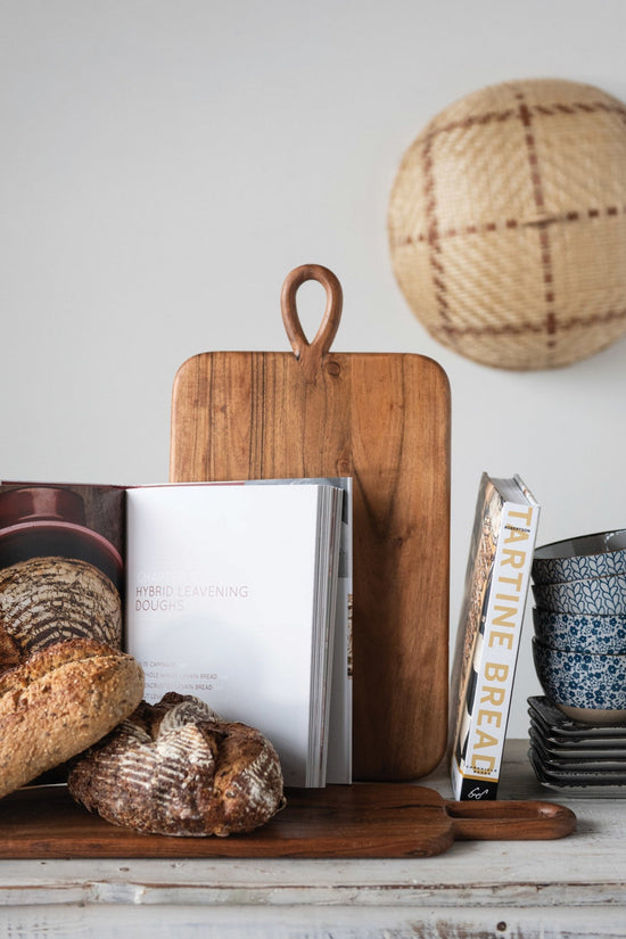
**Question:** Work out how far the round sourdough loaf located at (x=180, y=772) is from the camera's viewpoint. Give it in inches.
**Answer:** 41.5 inches

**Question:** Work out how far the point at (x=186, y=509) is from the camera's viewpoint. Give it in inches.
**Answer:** 48.9 inches

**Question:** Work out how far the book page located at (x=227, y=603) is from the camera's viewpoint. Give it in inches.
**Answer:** 48.2 inches

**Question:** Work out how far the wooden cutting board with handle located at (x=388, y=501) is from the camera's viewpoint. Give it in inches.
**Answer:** 51.2 inches

